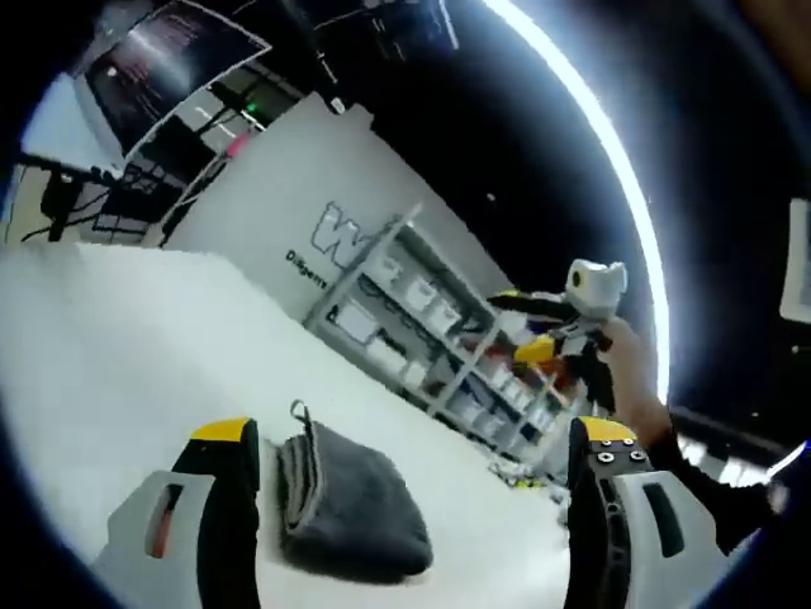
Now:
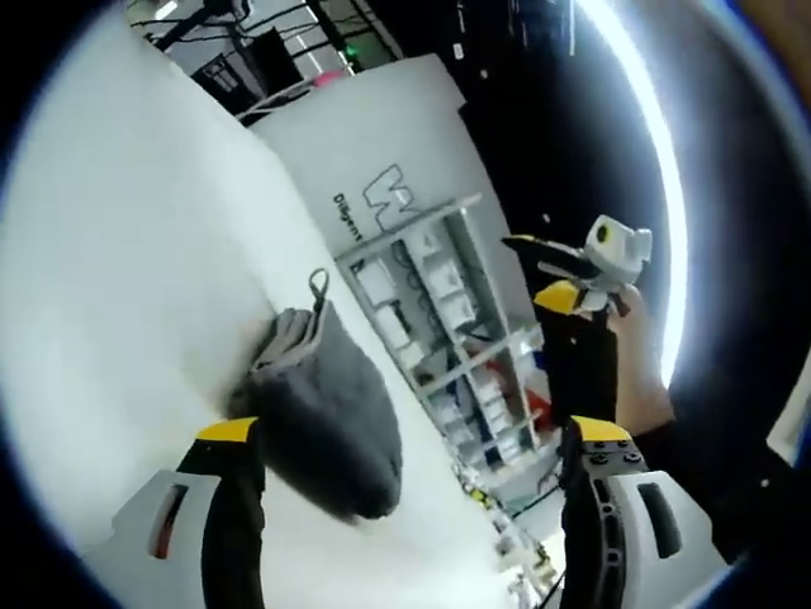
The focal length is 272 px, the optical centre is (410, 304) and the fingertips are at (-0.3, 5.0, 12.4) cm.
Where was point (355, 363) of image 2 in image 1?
[359, 466]
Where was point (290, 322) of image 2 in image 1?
[294, 465]
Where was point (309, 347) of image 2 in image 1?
[317, 490]
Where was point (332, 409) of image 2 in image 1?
[355, 525]
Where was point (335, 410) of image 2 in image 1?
[357, 525]
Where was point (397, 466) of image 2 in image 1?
[424, 532]
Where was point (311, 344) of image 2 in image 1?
[317, 486]
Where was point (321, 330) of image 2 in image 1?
[319, 464]
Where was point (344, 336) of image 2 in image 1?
[341, 445]
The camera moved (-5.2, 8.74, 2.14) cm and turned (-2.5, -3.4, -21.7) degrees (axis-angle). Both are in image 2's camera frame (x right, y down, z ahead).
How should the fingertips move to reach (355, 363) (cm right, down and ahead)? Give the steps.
Match in image 1: (359, 466)
Lens distortion: too large to triangulate
Depth ≈ 27.7 cm
Right of the camera ≈ -5.8 cm
Down from the camera ≈ 6.2 cm
Offset = (right, down, depth) - fingertips = (-5.8, 6.2, 27.7) - (-0.3, 5.0, 12.4) = (-5.5, 1.2, 15.3) cm
If I closed now, would that point be between the fingertips? no
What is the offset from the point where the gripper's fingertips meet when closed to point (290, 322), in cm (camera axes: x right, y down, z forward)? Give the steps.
Match in image 1: (294, 465)
Lens distortion: too large to triangulate
Depth ≈ 23.0 cm
Right of the camera ≈ -10.9 cm
Down from the camera ≈ 1.7 cm
Offset = (right, down, depth) - fingertips = (-10.9, 1.7, 23.0) - (-0.3, 5.0, 12.4) = (-10.6, -3.3, 10.6) cm
If I closed now, would that point be between the fingertips? no
